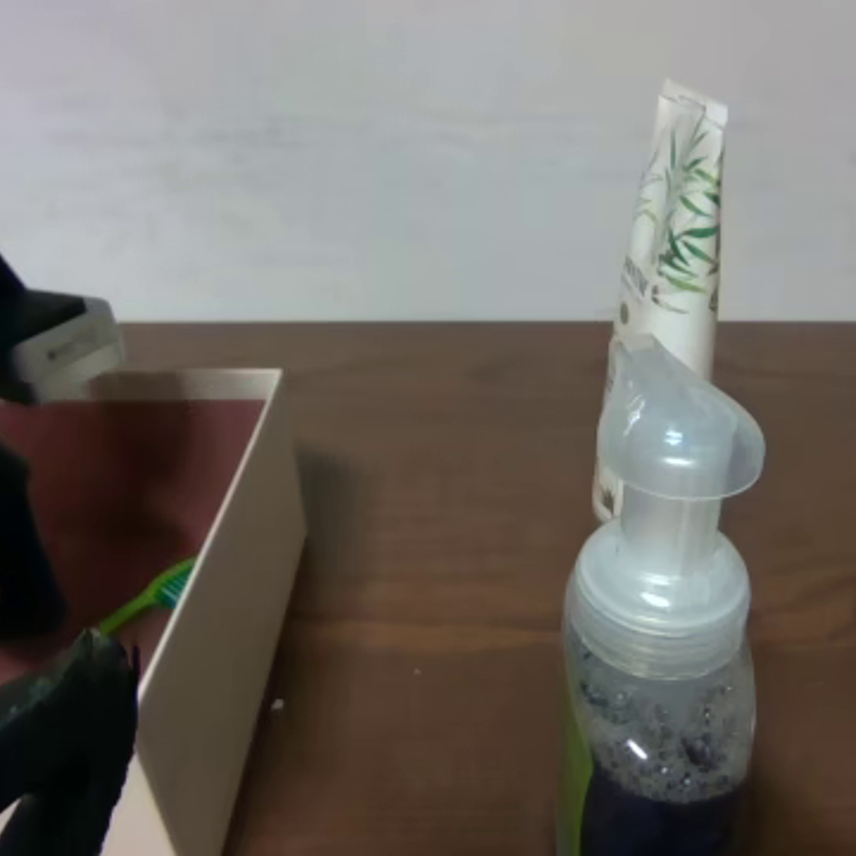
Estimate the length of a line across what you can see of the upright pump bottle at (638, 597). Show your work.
Physical span ≈ 4.1 cm
Edge pixels: (567, 595), (750, 601)
Span in the image = √((750 − 567)² + (601 − 595)²) = 183 px
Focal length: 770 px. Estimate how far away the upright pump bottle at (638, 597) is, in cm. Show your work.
Depth = focal length × physical span / span in the image = 770 × 4.1 / 183 = 17.3 cm
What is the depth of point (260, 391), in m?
0.34
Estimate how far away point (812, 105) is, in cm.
53.9
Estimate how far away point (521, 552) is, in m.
0.38
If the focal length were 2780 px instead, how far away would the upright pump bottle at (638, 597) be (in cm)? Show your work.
Depth = focal length × physical span / span in the image = 2780 × 4.1 / 183 = 62.3 cm
